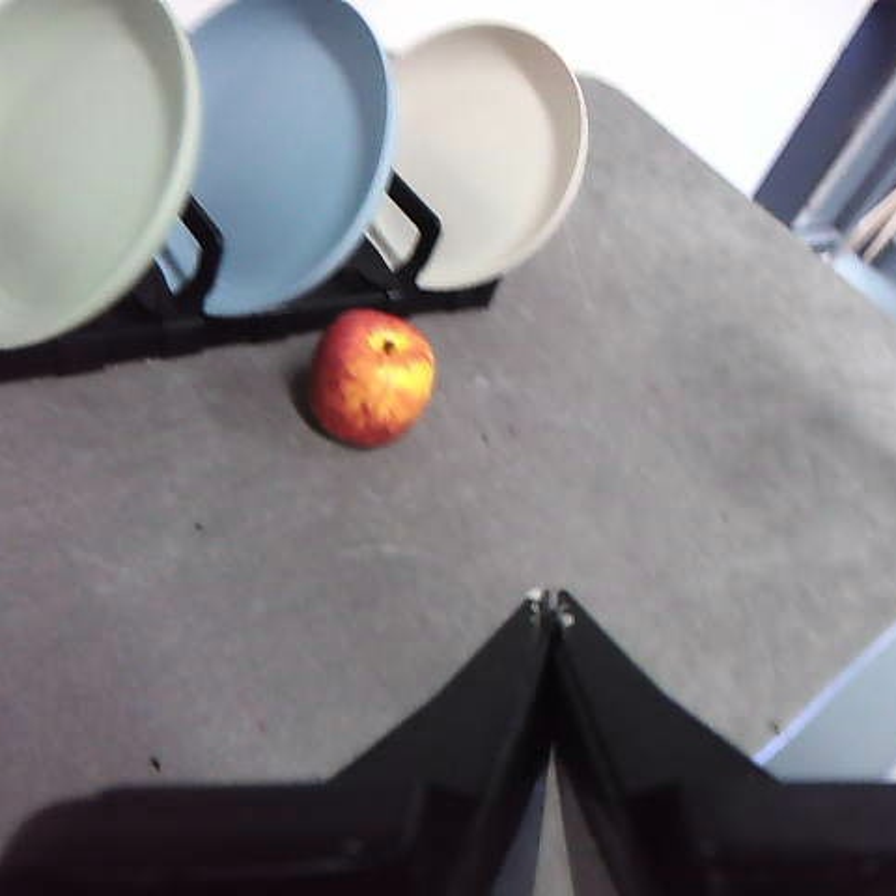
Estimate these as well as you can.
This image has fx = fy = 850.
Measured against the apple, the green plate at pixel (x=70, y=94) falls to the left in the image.
The photo shows the green plate at pixel (x=70, y=94), relative to the blue plate at pixel (x=297, y=92), on the left.
Vertical direction in the photo, the apple to the blue plate at pixel (x=297, y=92): up.
The way the green plate at pixel (x=70, y=94) must go, vertically in the frame, to land at the apple is down.
